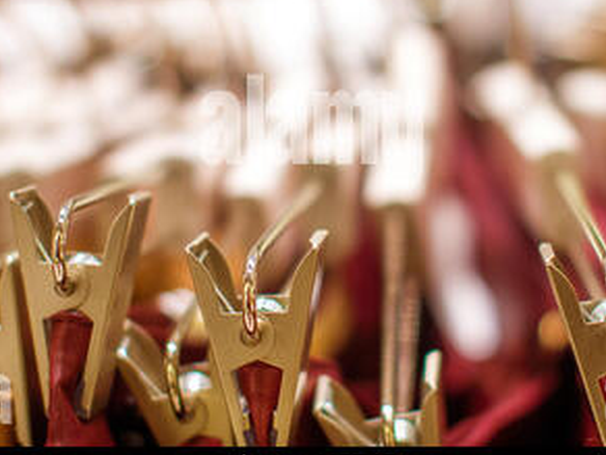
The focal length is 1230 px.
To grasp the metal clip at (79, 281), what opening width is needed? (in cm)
2.5 cm
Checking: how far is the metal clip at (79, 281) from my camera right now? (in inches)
10.8 in
